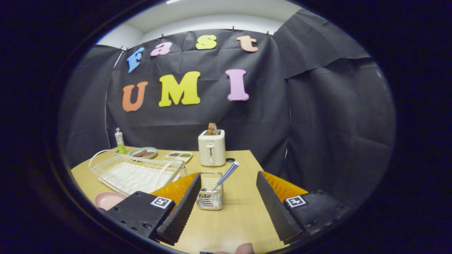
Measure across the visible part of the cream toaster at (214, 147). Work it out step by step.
Real size ≈ 11.9 cm
Edge pixels: (198, 148), (224, 147)
Apparent size = √((224 − 198)² + (148 − 147)²) = 26 px
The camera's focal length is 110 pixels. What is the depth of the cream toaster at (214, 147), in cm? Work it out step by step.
Distance from the camera = focal length × real size / apparent size = 110 × 11.9 / 26 = 50.3 cm
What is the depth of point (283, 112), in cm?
81.7
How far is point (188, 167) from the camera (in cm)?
48.8
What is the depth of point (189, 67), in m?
0.734
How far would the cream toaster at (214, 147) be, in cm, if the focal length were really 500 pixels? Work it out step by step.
Distance from the camera = focal length × real size / apparent size = 500 × 11.9 / 26 = 228.8 cm
